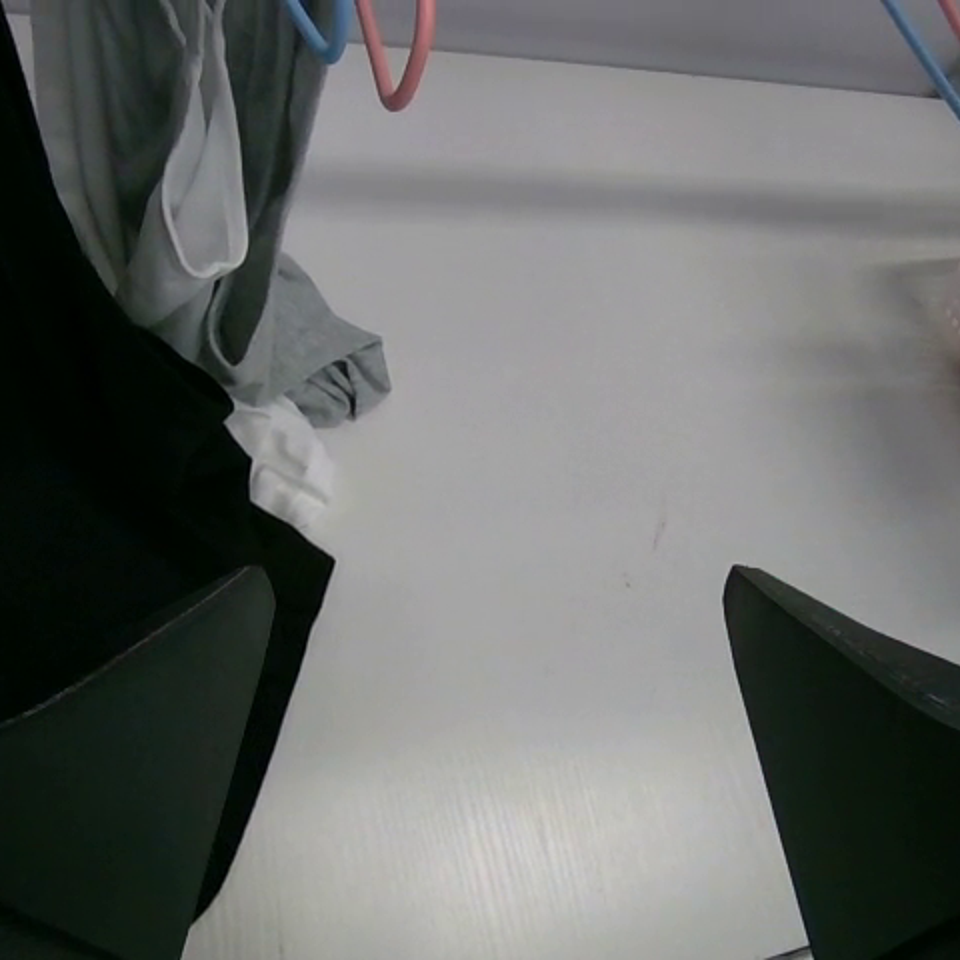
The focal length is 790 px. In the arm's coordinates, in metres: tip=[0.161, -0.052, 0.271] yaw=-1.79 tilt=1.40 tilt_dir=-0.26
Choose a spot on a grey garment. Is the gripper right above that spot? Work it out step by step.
Grey garment: pixel (243, 243)
Going straight down, the gripper lands at: (385, 795)
Offset right in the picture: about -0.083 m
Offset up in the picture: about 0.177 m
Picture right, in the arm's axes = (cos(yaw), sin(yaw)) = (cos(-1.79), sin(-1.79)) = (-0.217, -0.976)
Picture up, in the arm's axes = (-sin(yaw), cos(yaw)) = (0.976, -0.217)
Move = offset right * picture right + offset up * picture up = -0.083 * (-0.217, -0.976) + 0.177 * (0.976, -0.217) = (0.191, 0.043) m
Goal = tip + move = (0.161, -0.052) + (0.191, 0.043) = (0.352, -0.009) m
Length of the move = sqrt(0.191^2 + 0.043^2) = 0.196 m
Lined up (within 0.02 m)? 0.196 >= 0.02, so no
